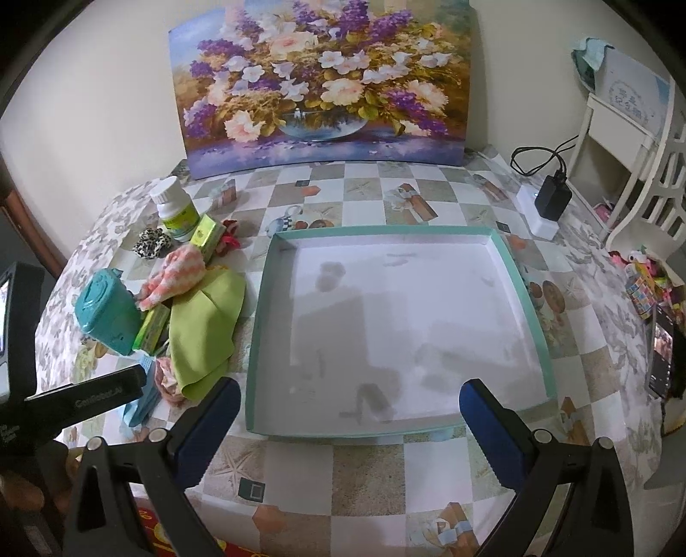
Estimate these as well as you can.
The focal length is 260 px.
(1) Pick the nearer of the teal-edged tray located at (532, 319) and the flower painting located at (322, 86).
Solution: the teal-edged tray
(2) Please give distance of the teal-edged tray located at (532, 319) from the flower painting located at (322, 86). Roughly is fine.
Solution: 49 centimetres
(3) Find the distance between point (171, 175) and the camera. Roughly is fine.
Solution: 47 centimetres
